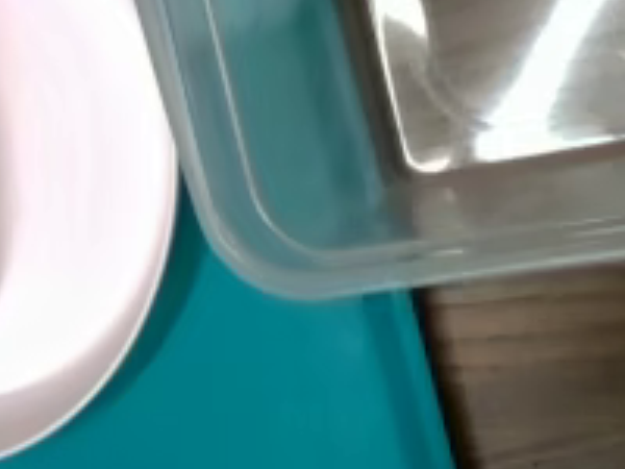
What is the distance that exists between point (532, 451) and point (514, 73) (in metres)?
0.099

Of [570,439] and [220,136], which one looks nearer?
[220,136]

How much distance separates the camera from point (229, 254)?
17.7 centimetres

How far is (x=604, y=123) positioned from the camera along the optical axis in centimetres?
24.9

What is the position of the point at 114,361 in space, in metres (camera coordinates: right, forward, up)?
(-0.054, 0.278, -0.035)

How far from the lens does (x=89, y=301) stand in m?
0.296

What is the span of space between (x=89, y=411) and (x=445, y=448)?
111 millimetres

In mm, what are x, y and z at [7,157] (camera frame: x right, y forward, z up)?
(-88, 301, 22)

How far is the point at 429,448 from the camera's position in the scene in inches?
10.63

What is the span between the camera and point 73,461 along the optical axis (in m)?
0.310

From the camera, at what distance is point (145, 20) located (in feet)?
0.580

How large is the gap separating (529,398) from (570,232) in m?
0.111

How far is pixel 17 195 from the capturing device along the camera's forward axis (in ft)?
0.988

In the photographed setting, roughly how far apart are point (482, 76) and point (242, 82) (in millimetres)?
85

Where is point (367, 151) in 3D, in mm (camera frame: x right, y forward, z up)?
(14, 261, 21)

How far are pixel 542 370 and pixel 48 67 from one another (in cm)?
16.1

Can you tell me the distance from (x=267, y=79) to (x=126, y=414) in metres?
0.131

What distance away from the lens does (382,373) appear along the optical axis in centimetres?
27.4

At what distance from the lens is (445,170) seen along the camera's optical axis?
10.32 inches
